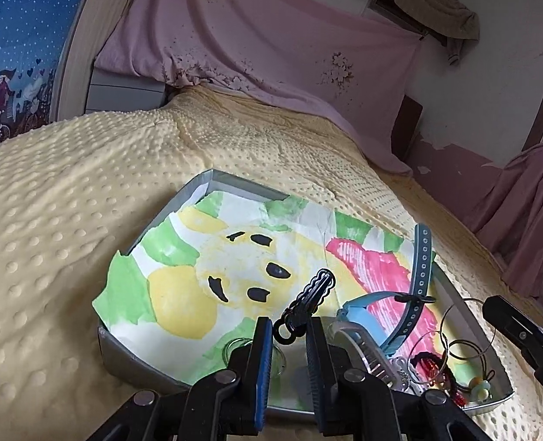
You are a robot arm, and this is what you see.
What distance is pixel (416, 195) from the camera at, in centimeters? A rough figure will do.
123 centimeters
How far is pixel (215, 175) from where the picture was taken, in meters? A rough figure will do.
0.30 meters
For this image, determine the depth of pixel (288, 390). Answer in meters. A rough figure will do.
0.13 meters
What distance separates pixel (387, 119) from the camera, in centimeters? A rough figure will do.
149 centimeters
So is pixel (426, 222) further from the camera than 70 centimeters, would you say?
yep
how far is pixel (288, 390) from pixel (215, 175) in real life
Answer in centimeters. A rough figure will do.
24 centimeters
